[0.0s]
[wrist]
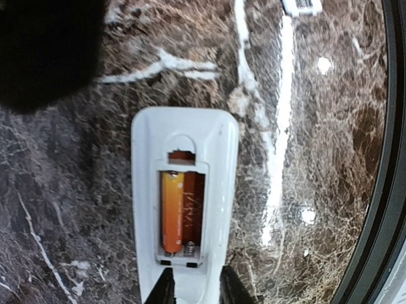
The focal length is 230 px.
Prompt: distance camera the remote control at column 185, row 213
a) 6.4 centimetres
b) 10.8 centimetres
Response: b) 10.8 centimetres

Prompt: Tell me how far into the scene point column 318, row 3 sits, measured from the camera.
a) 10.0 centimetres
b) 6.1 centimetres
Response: a) 10.0 centimetres

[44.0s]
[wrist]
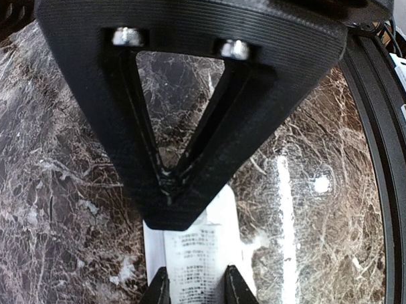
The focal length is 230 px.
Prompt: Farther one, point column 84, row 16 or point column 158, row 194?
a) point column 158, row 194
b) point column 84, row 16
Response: a) point column 158, row 194

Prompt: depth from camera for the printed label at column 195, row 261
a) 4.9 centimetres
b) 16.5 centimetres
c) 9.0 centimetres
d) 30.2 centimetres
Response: c) 9.0 centimetres

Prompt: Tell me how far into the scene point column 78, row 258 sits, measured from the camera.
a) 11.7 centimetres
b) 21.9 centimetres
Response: a) 11.7 centimetres

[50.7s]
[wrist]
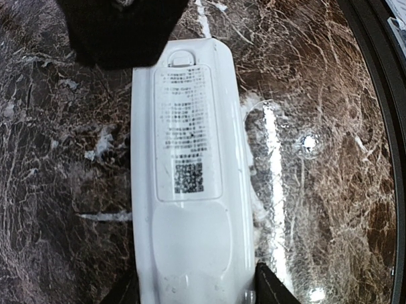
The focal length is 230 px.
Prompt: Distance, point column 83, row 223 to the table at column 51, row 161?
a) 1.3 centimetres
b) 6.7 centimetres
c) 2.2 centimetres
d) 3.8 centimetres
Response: d) 3.8 centimetres

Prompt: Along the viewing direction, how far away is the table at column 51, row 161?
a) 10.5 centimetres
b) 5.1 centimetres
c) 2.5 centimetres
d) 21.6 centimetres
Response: a) 10.5 centimetres

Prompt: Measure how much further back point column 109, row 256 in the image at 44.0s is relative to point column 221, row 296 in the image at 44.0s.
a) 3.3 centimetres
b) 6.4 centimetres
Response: a) 3.3 centimetres

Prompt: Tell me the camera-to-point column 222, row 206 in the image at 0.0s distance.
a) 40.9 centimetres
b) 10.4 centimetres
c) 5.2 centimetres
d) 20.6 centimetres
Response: b) 10.4 centimetres

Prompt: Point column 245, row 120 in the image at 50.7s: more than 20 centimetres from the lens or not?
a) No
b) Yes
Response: a) No

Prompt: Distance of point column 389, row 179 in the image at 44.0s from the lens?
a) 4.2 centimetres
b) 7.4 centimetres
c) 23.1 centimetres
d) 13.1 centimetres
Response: d) 13.1 centimetres

